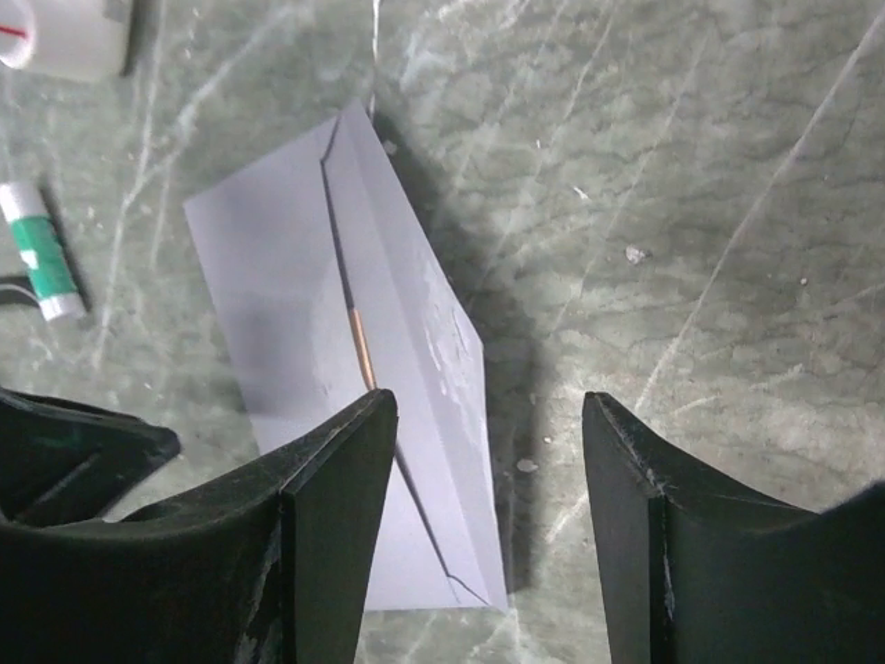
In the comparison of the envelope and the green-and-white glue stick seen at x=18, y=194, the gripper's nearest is the envelope.
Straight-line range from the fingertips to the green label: 33.0 cm.
